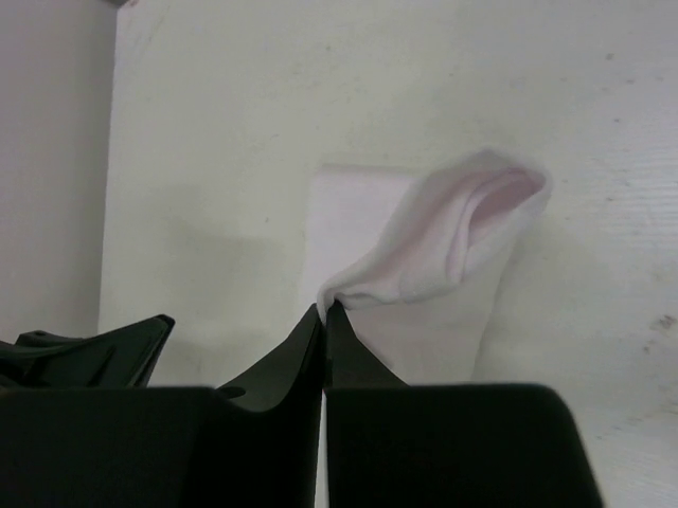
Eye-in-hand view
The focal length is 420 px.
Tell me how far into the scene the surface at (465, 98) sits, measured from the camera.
The depth of the surface at (465, 98) is 303 mm.
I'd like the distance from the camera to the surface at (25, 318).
In this image, the depth of the surface at (25, 318) is roughly 651 mm.
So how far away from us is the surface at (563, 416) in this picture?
The surface at (563, 416) has a depth from the camera of 33 mm.
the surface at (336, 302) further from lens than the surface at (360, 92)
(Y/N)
N
